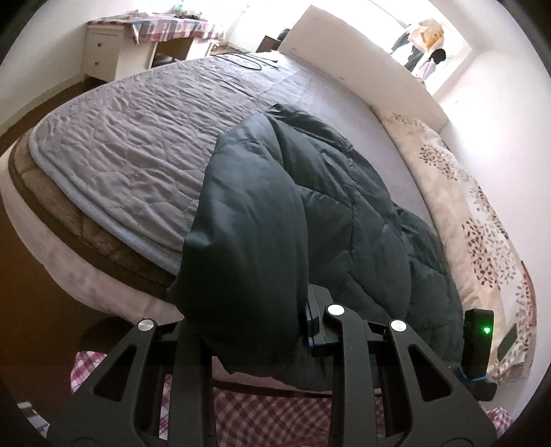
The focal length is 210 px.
Does pixel (x=153, y=232) lie farther from the camera than pixel (x=240, y=49)? no
dist pixel (x=153, y=232) to pixel (x=136, y=110) in centimetres? No need to be exact. Reply in plain English. Best guess: 22 cm.
What distance is pixel (x=407, y=131) from the camera at in centimetres? No need to be exact. Reply in plain English. 113 cm or so.
Which is nearer to us in this shot, pixel (x=445, y=140) or pixel (x=136, y=110)? Reply in plain English. Pixel (x=136, y=110) is in front.
